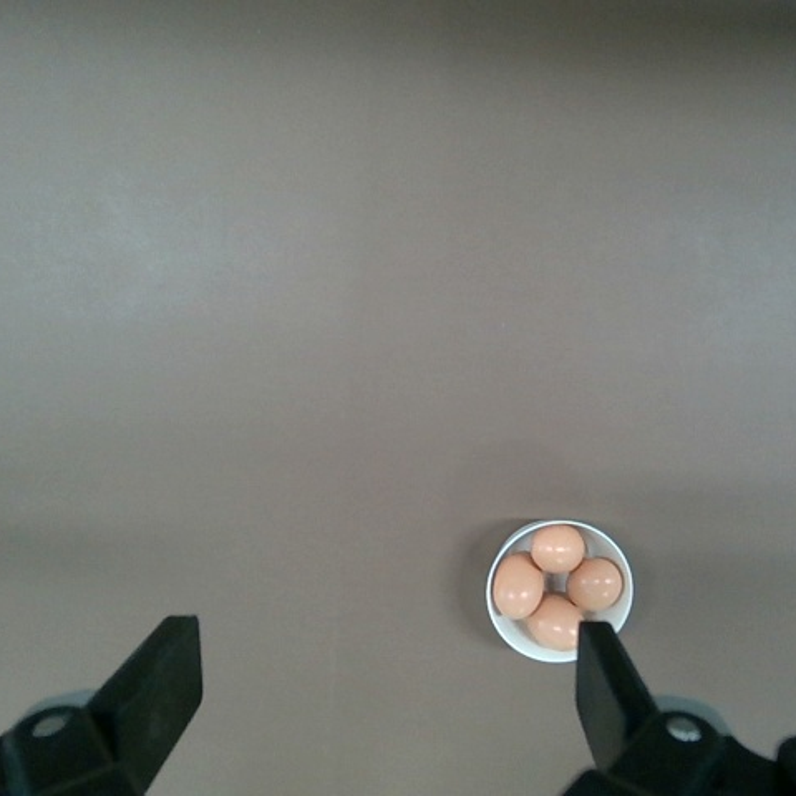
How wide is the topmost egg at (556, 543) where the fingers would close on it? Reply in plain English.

Approximately 4 cm.

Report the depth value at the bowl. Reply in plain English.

Maybe 53 cm.

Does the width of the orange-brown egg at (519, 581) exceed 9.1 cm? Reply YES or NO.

NO

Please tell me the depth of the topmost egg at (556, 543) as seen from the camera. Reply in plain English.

Somewhere near 51 cm.

